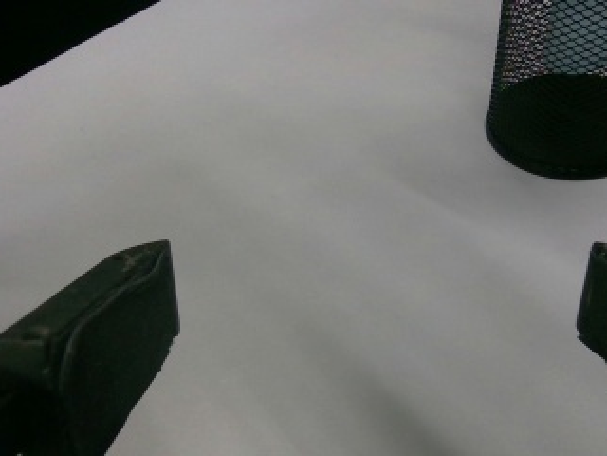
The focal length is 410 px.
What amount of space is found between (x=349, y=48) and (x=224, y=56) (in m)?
0.111

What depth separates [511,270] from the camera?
0.174 metres

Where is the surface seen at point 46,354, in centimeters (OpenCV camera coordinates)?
(-3.3, 1.6, 5.5)

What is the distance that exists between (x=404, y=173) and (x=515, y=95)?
67 mm

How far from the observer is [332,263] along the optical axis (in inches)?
7.96

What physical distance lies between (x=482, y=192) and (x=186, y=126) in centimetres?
21.1

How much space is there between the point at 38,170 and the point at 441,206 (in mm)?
288

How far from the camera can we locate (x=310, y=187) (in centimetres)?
23.7

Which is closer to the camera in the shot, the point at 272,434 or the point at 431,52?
the point at 272,434

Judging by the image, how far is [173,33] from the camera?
1.347 feet

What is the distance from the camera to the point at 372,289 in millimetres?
187

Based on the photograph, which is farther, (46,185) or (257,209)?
(46,185)

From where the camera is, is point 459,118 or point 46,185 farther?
point 46,185

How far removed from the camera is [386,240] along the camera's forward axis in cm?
20.2

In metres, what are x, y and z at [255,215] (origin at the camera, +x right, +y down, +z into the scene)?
(-0.026, -0.007, 0.235)

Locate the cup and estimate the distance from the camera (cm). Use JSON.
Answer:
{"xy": [592, 94], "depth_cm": 16.7}

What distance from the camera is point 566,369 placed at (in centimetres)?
14.5

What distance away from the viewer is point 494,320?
16.4 centimetres
